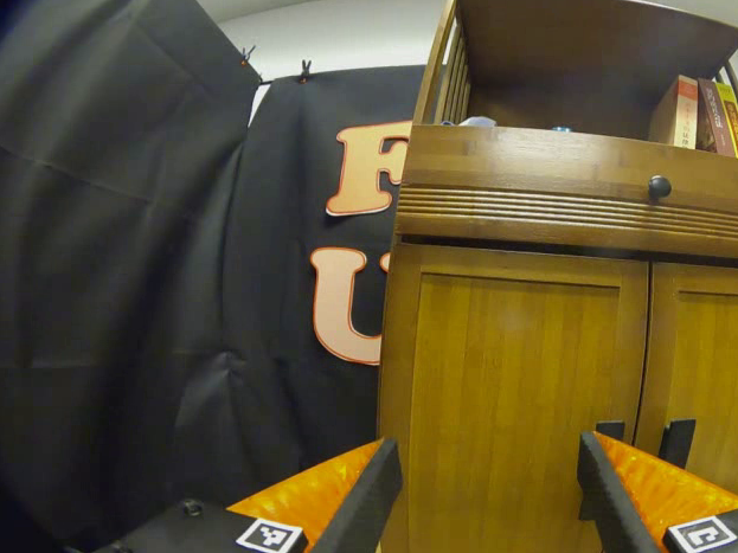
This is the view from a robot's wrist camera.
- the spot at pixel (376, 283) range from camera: 36.7 inches
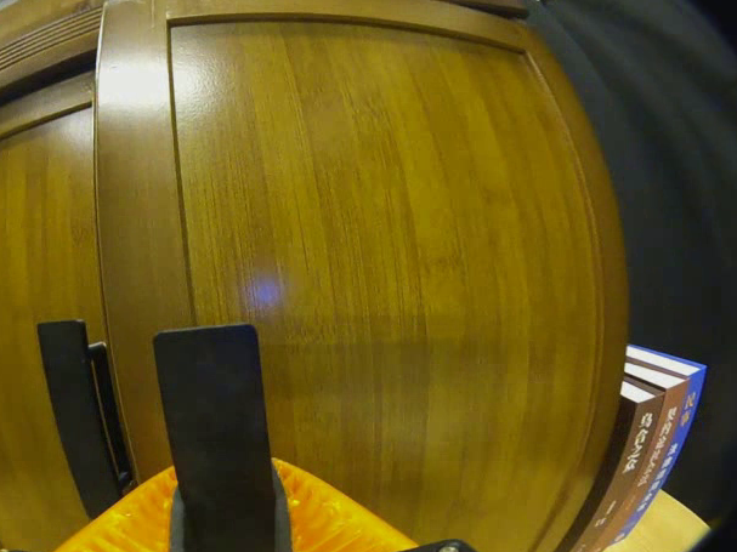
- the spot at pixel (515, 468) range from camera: 8.8 inches
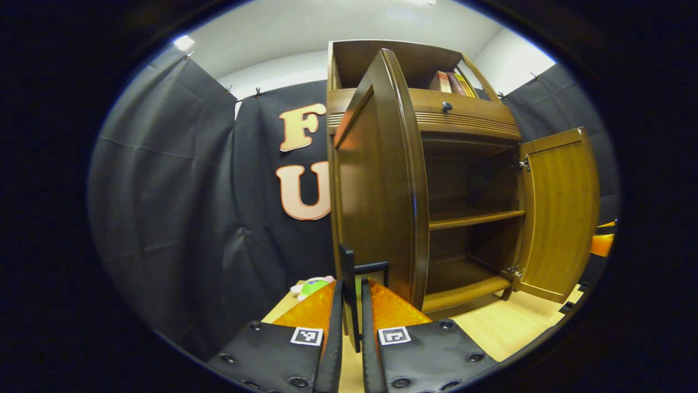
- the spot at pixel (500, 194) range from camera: 18.4 inches
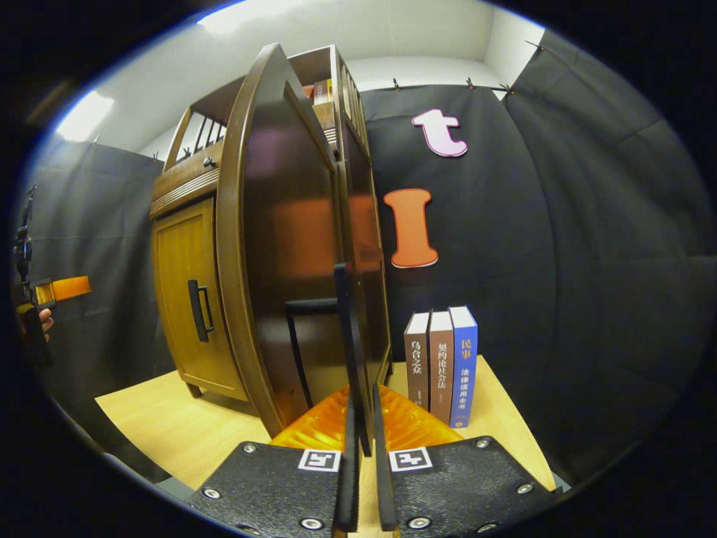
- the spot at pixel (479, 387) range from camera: 21.0 inches
